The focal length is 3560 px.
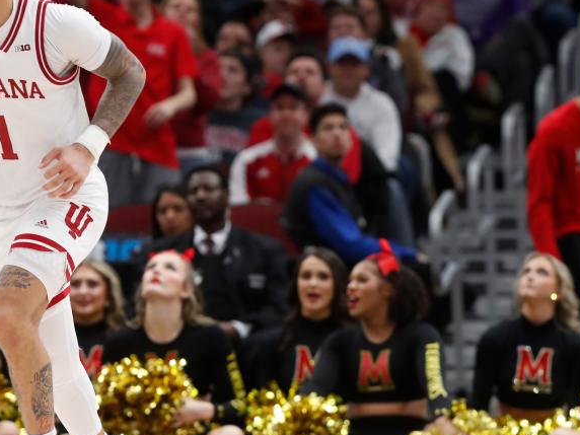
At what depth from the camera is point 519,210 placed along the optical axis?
26302mm

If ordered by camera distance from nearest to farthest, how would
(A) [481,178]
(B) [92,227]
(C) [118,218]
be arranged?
(B) [92,227], (C) [118,218], (A) [481,178]

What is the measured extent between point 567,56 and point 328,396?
921cm

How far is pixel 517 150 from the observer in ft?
87.6

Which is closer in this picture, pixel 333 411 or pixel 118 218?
pixel 333 411

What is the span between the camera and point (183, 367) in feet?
64.6

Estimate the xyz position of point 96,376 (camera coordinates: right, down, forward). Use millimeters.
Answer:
(-1073, 884, 19785)

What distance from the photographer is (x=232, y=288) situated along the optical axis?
2153cm

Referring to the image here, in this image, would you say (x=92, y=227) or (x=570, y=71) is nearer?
(x=92, y=227)

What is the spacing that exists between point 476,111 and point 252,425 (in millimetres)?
9265

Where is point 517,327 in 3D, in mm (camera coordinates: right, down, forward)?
(1297, 624, 20328)

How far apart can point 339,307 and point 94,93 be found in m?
3.78

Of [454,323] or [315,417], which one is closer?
[315,417]

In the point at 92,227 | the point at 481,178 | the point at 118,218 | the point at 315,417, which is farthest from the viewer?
the point at 481,178

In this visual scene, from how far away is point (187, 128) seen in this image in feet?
81.3

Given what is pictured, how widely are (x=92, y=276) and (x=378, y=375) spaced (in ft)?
6.19

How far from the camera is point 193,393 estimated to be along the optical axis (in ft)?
64.0

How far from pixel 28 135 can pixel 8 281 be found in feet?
2.34

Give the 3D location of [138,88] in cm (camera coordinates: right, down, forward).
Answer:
(-59, -50, 1385)

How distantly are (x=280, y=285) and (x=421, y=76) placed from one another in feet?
20.8

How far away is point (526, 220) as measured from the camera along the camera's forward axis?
25.7m

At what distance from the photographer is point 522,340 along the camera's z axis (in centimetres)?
2019

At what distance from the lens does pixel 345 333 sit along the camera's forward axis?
19.9 metres
